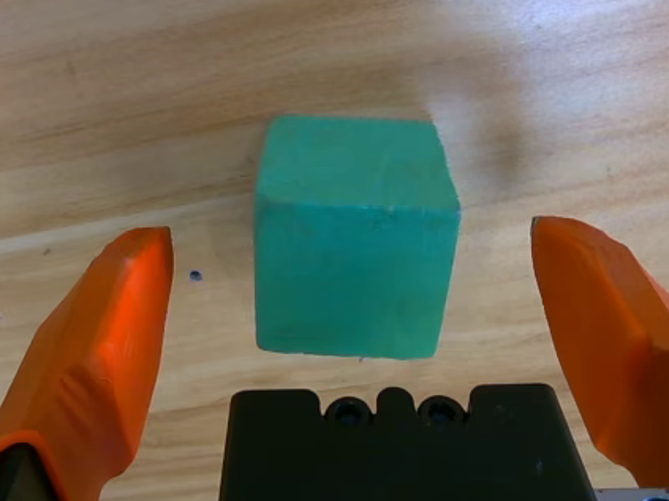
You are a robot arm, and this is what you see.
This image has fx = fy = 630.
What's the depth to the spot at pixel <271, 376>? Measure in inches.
8.1 in.

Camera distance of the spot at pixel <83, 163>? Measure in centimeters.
15.9 cm.

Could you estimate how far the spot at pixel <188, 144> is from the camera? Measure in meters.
0.156 m.

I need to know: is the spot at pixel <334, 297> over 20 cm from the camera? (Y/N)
N.

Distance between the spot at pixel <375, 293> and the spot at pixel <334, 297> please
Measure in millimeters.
9 mm.

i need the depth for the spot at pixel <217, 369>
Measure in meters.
0.203 m.

